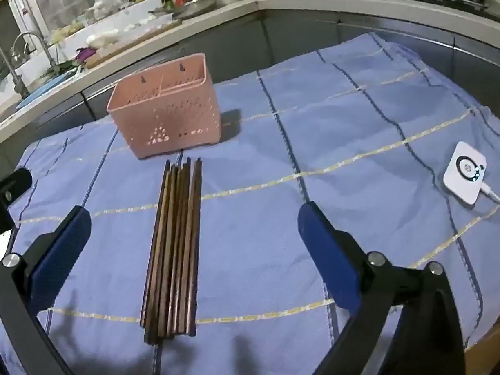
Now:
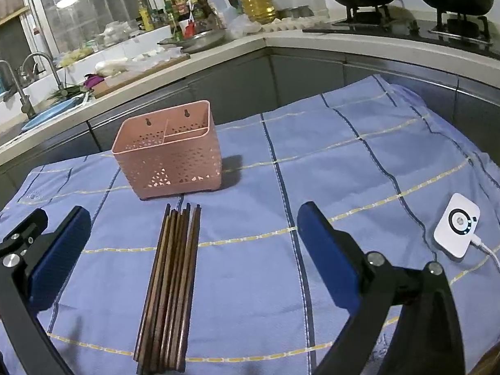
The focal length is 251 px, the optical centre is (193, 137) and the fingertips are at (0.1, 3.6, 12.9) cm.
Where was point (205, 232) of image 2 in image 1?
[208, 185]
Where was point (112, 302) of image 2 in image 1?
[114, 265]
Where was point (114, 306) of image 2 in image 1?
[116, 270]
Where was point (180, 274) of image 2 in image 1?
[184, 232]
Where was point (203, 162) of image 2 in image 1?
[201, 113]
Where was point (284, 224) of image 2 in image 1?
[290, 171]
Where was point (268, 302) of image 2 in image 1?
[278, 252]
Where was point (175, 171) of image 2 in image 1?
[173, 126]
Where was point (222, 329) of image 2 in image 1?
[232, 285]
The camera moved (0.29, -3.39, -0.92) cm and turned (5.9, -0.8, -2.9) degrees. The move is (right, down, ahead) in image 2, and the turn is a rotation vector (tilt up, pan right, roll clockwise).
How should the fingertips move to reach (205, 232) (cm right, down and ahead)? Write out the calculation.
Same point in image 1: (208, 185)
Lens distortion: too large to triangulate
Depth ≈ 33.1 cm
Right of the camera ≈ 1.7 cm
Down from the camera ≈ 13.1 cm
From the fingertips = (right, down, depth) - fingertips = (1.7, 13.1, 33.1) - (0.1, 3.6, 12.9) = (1.6, 9.5, 20.2) cm
Between the fingers? no
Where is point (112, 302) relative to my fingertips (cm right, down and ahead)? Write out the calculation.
Same point in image 1: (114, 265)
Lens distortion: too large to triangulate
Depth ≈ 26.2 cm
Right of the camera ≈ -10.4 cm
Down from the camera ≈ 21.2 cm
From the fingertips = (right, down, depth) - fingertips = (-10.4, 21.2, 26.2) - (0.1, 3.6, 12.9) = (-10.5, 17.6, 13.3) cm
Between the fingers? no
